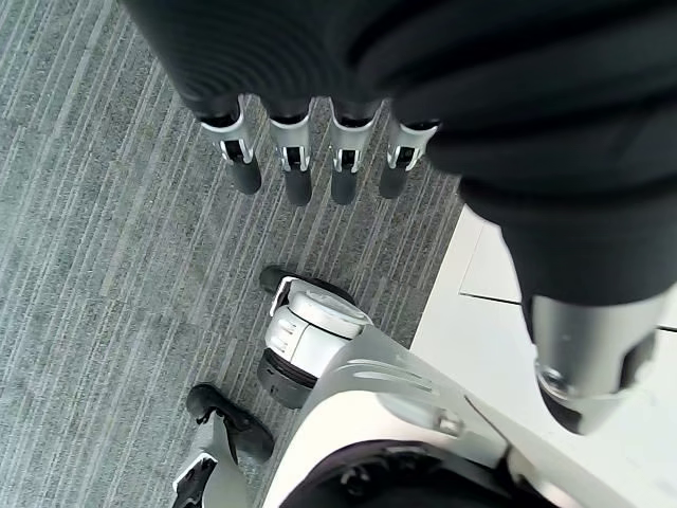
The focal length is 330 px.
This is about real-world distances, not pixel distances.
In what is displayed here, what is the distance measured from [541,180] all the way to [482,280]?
1.628 feet

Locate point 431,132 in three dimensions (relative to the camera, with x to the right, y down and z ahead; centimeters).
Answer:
(4.1, -6.8, 16.2)

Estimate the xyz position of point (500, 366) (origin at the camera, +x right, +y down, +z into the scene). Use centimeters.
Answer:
(20.2, 12.2, 43.3)

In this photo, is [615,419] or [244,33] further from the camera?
[615,419]

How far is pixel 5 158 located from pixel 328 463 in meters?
0.76

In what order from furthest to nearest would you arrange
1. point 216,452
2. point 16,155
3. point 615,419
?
point 16,155, point 216,452, point 615,419

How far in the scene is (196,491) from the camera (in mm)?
346

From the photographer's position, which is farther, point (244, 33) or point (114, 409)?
point (114, 409)

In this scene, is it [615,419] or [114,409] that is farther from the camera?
[114,409]

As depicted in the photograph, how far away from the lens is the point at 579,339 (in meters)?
0.09

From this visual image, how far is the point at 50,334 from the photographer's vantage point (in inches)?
22.39

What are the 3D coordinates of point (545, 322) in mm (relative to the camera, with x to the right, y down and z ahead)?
(54, 13, 91)

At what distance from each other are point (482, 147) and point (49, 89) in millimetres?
754

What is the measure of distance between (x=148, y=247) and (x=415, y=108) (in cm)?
62.6

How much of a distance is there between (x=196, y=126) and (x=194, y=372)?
43.6cm

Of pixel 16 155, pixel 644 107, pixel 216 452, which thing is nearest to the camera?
pixel 644 107

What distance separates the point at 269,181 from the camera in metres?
0.60

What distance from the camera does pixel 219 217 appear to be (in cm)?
59.0

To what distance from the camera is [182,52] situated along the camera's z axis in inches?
2.90

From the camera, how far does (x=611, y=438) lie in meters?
0.28

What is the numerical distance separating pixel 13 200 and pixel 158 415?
43.7 cm

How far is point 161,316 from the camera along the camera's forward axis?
592 millimetres

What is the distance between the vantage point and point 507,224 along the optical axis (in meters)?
0.08
